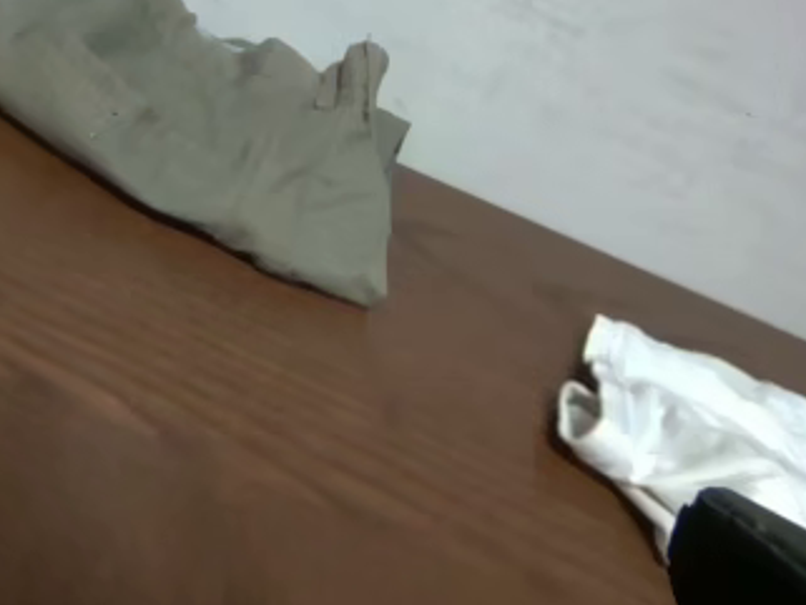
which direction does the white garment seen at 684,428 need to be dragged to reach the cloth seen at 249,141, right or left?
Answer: left
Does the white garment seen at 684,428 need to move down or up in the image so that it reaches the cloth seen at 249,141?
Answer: up
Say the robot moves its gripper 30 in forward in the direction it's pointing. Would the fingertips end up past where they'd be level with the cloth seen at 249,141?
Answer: yes
